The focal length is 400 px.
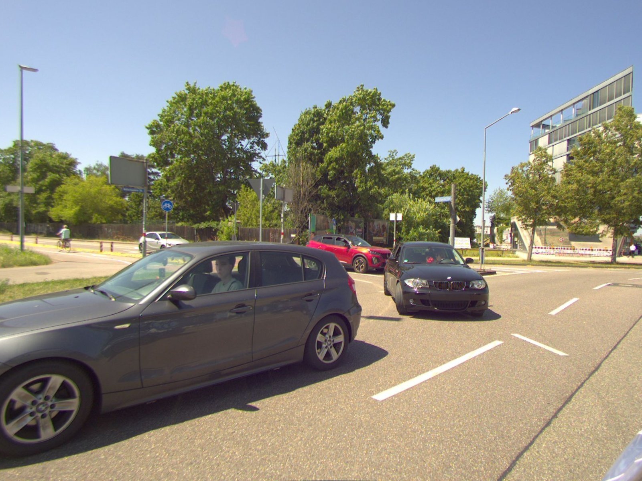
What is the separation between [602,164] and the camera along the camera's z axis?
3153cm

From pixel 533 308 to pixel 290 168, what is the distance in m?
31.3

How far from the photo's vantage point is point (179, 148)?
47.5 meters

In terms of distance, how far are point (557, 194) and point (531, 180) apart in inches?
85.7

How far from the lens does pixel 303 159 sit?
1577 inches

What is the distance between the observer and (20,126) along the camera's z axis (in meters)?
17.5

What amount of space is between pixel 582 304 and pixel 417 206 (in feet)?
128

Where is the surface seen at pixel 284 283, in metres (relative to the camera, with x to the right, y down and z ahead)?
(-0.37, 0.43, 4.13)

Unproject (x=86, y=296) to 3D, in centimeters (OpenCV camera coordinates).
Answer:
(-198, 46, 342)

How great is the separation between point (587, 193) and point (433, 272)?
32629mm

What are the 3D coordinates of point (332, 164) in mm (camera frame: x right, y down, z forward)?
(1009, -6561, 35385)

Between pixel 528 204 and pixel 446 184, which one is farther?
pixel 446 184

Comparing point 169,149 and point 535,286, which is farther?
point 169,149

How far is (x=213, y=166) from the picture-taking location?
1996 inches

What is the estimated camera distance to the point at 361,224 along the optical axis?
41641 millimetres

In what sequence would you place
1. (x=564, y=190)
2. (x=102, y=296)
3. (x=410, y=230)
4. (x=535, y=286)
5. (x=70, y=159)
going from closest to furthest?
1. (x=102, y=296)
2. (x=535, y=286)
3. (x=564, y=190)
4. (x=410, y=230)
5. (x=70, y=159)

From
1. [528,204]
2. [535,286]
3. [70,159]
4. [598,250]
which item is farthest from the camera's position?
[70,159]

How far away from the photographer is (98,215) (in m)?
53.3

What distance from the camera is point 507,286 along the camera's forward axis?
486 inches

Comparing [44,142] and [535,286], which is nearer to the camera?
[535,286]

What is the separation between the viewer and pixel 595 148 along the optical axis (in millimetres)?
33739

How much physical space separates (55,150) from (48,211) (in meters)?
17.9

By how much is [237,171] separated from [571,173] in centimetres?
3824
